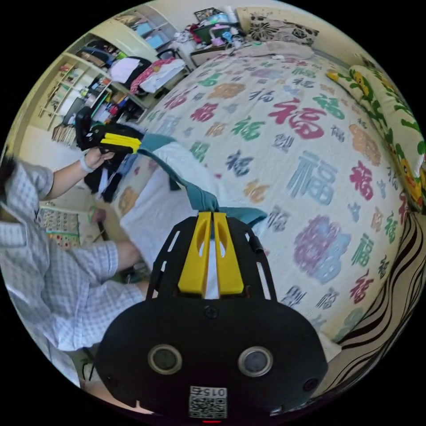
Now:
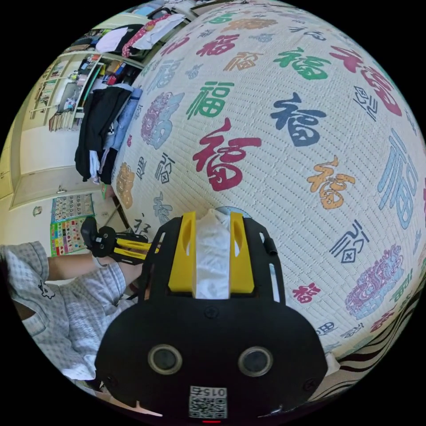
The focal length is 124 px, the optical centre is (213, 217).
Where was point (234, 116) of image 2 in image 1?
[208, 163]
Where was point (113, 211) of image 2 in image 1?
[98, 236]
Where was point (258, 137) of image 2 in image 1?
[219, 174]
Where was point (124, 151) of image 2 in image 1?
[130, 178]
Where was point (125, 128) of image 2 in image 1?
[133, 160]
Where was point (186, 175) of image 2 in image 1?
[180, 195]
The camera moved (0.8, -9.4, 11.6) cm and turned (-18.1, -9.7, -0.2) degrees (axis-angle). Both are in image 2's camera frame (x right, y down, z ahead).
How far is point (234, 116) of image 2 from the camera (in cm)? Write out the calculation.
Match in image 1: (208, 163)
Lens distortion: too large to triangulate
Depth by eye ≈ 12.8 cm
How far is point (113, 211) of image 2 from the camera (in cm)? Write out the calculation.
Match in image 1: (98, 236)
Lens distortion: too large to triangulate
Depth by eye ≈ 116.3 cm
